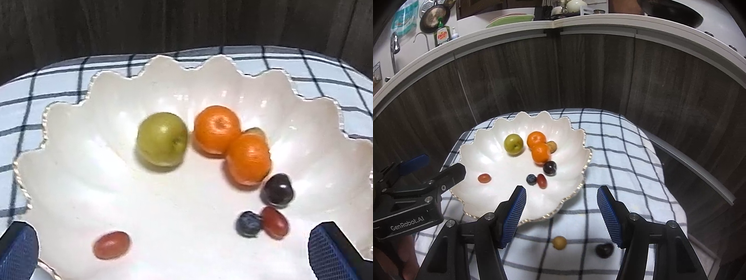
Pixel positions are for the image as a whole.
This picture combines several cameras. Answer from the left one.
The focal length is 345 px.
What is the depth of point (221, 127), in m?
0.31
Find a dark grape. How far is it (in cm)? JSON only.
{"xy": [276, 190], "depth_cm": 27.8}
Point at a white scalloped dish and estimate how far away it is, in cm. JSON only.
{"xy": [88, 173], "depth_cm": 29.3}
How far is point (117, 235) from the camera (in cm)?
24.7
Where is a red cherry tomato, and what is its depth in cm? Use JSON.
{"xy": [274, 222], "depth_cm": 26.0}
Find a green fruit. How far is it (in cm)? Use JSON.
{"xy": [161, 140], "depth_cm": 29.5}
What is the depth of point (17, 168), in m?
0.23
